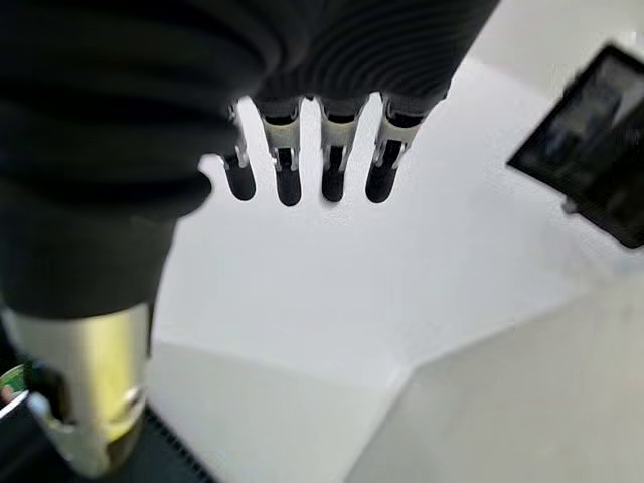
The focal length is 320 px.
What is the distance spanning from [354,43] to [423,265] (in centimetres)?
65.0

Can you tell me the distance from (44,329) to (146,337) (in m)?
0.018

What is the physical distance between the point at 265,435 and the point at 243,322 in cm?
20.3

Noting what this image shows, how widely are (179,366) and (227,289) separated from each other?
0.162 meters

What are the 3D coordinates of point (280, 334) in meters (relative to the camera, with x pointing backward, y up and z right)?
(-0.613, -0.150, -0.051)

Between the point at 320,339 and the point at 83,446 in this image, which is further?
the point at 320,339

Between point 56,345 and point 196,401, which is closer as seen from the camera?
point 56,345

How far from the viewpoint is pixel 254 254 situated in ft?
2.111

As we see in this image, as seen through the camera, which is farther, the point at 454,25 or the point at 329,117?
the point at 329,117

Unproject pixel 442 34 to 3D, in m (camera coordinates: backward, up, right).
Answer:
(-0.068, 0.048, 0.029)

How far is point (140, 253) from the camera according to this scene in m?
0.061

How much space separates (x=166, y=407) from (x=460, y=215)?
699 millimetres

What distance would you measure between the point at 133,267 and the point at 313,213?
622 millimetres

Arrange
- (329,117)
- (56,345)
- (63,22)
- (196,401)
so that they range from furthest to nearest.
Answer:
(196,401), (329,117), (56,345), (63,22)

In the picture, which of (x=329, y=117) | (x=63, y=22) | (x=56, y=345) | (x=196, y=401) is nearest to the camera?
(x=63, y=22)

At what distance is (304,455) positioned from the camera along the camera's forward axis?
0.572 meters

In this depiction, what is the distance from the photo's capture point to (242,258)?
2.095ft

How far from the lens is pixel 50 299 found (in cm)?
5.9

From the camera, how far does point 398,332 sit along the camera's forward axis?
2.092 ft

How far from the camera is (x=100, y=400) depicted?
2.69 inches

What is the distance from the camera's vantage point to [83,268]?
0.188 feet

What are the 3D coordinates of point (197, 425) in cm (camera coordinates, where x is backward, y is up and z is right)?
(-56.2, -29.6, -19.2)

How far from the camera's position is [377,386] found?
613 mm
